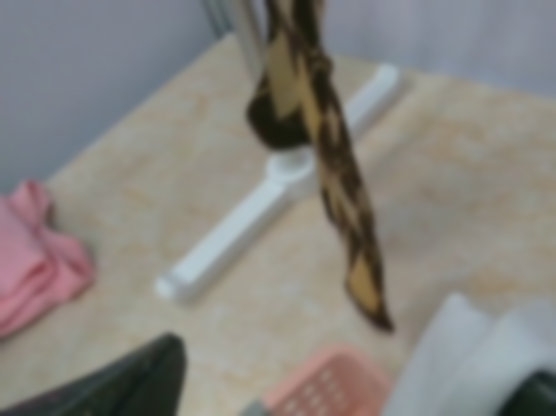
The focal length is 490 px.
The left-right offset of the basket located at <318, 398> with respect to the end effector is 6 mm to the left.
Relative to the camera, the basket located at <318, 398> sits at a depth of 322 mm.
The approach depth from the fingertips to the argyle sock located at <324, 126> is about 139 mm.
